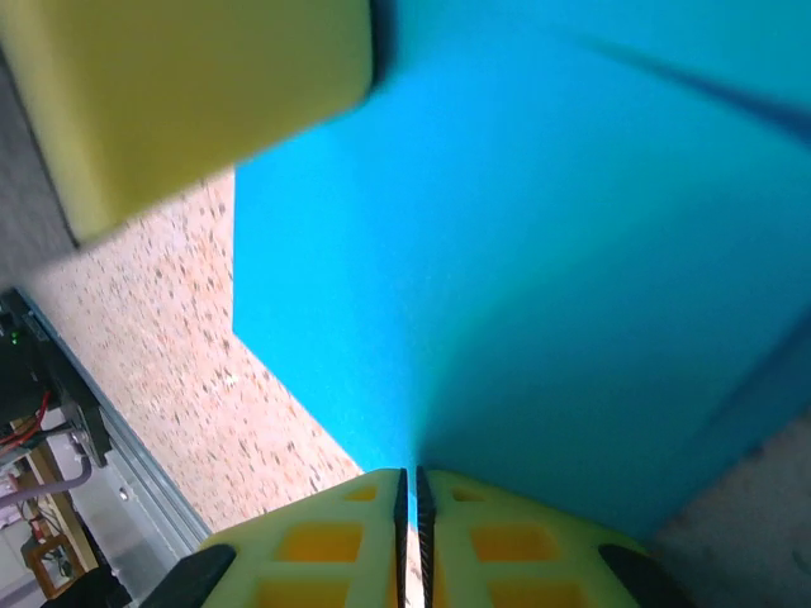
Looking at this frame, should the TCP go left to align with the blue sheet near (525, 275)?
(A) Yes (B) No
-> B
